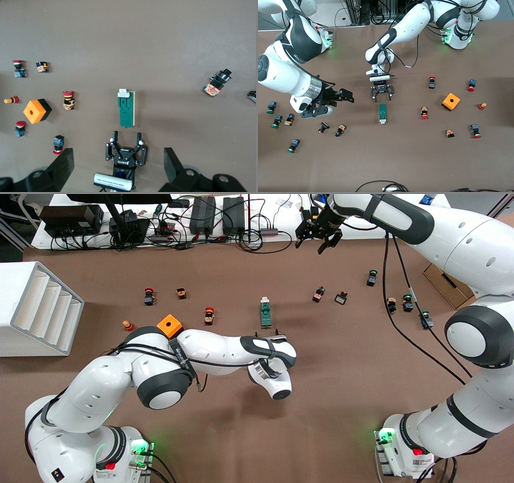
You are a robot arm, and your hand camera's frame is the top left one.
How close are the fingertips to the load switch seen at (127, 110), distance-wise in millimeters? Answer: about 345 mm
